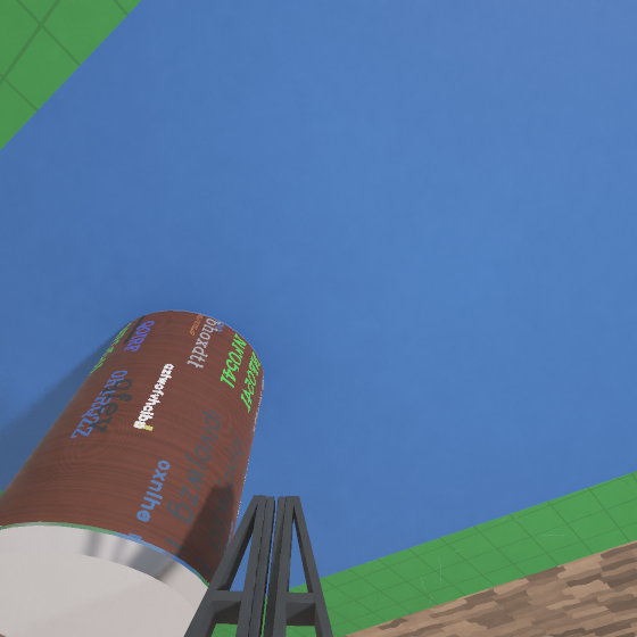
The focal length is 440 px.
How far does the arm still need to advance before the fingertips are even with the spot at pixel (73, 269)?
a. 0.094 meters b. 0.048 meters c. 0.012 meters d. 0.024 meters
a. 0.094 meters
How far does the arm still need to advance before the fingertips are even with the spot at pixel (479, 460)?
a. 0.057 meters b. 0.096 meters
b. 0.096 meters
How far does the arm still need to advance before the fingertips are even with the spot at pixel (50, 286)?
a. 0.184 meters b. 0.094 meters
b. 0.094 meters
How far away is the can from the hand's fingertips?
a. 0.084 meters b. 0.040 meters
b. 0.040 meters
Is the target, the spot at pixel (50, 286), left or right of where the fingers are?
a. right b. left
b. left
